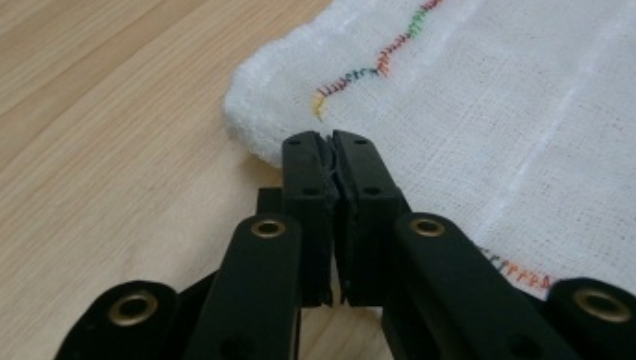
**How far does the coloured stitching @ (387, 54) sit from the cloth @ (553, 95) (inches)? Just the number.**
2.3

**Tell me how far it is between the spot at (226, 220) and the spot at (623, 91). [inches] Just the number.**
5.7

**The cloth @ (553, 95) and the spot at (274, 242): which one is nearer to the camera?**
spot at (274, 242)

